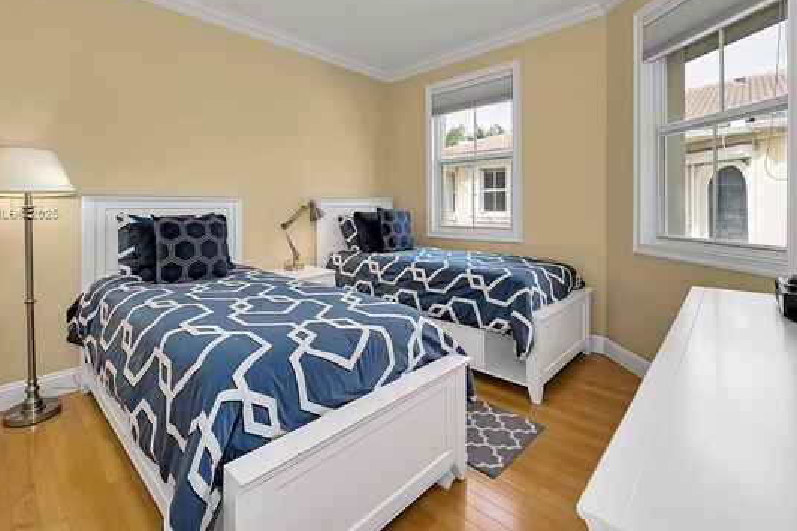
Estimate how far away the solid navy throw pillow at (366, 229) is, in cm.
369.9
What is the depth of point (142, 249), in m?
2.404
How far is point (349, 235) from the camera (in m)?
3.877
